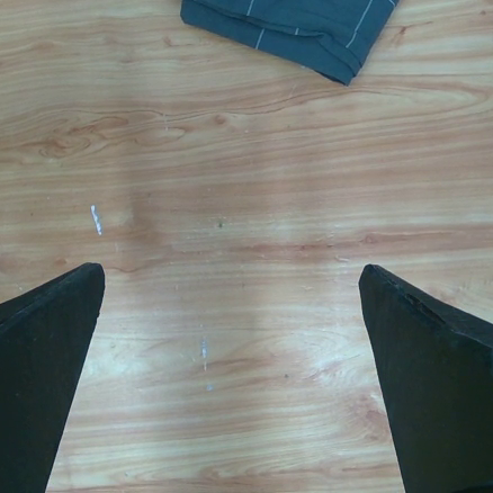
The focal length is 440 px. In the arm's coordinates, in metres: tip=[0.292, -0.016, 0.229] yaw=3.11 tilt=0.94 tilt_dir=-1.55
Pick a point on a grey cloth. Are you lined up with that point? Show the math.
Grey cloth: at (315, 9)
Going straight down, the gripper lands at: (258, 263)
Gap right in the picture ≈ 0.045 m
Gap up in the picture ≈ 0.198 m
Picture right, in the arm's axes = (cos(yaw), sin(yaw)) = (cos(3.11), sin(3.11)) = (-1.000, 0.032)
Picture up, in the arm's axes = (-sin(yaw), cos(yaw)) = (-0.032, -1.000)
Move = gap right * picture right + gap up * picture up = 0.045 * (-1.000, 0.032) + 0.198 * (-0.032, -1.000) = (-0.051, -0.197) m
Goal = tip + move = (0.292, -0.016) + (-0.051, -0.197) = (0.241, -0.213) m
Distance to move = sqrt((-0.051)^2 + (-0.197)^2) = 0.203 m
Lined up (within 0.02 m)? 0.203 >= 0.02, so no
